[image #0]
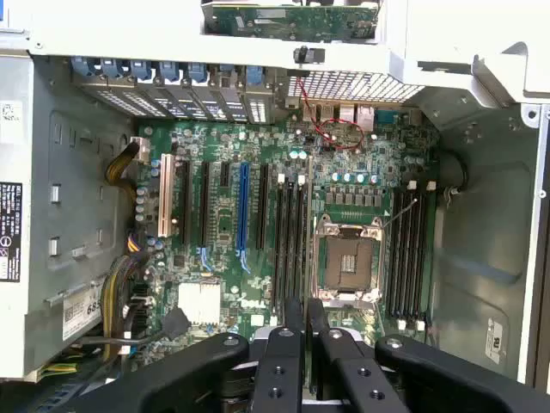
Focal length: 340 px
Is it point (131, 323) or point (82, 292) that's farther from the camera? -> Point (131, 323).
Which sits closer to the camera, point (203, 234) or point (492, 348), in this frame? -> Point (492, 348).
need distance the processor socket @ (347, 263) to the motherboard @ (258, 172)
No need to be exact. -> About 136 millimeters.
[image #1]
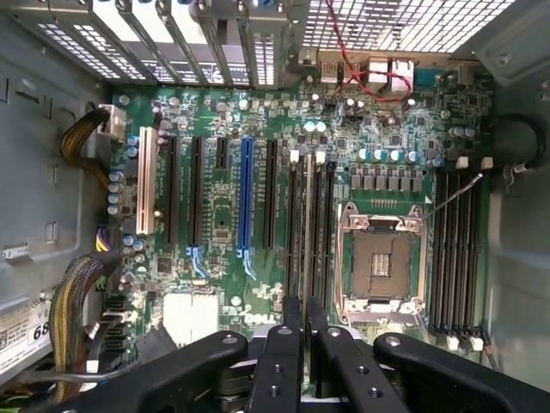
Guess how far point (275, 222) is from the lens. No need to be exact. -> About 282 millimeters.
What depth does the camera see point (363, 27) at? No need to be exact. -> About 212 millimeters.
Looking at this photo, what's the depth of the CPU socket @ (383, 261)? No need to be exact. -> About 284 millimeters.
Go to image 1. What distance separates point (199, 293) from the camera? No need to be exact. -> About 280 millimeters.
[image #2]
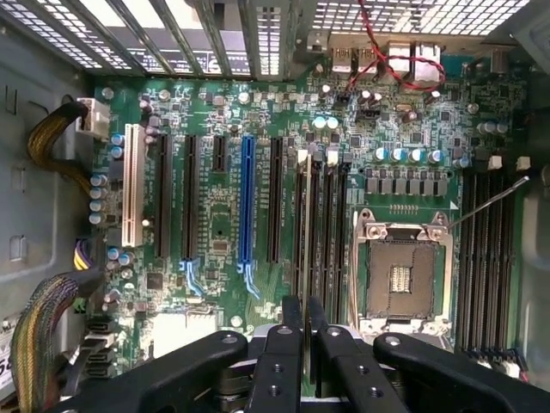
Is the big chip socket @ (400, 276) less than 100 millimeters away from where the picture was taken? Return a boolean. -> False
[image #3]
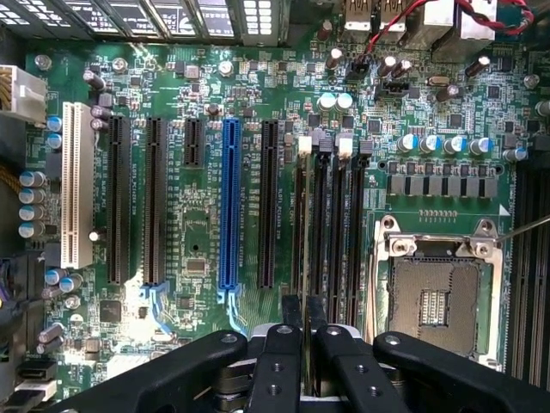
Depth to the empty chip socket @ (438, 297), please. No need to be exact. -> About 189 millimeters.
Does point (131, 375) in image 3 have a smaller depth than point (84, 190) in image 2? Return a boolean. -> True
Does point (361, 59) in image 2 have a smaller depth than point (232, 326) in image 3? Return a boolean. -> False
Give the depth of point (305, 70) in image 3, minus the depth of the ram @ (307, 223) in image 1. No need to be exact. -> -95 millimeters.
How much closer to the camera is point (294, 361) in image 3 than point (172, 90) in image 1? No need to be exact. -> 190 millimeters.
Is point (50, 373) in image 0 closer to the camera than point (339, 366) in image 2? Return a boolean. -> False
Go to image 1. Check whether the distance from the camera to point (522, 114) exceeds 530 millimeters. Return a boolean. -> False
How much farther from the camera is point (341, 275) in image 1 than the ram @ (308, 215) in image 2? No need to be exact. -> 37 millimeters.
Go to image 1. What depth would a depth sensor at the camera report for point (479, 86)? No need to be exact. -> About 283 millimeters.
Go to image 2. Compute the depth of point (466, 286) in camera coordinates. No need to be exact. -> About 248 millimeters.
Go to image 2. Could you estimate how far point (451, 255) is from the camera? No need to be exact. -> About 250 millimeters.
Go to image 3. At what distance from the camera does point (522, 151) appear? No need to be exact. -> About 180 millimeters.
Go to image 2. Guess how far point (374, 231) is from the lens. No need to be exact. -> About 244 millimeters.
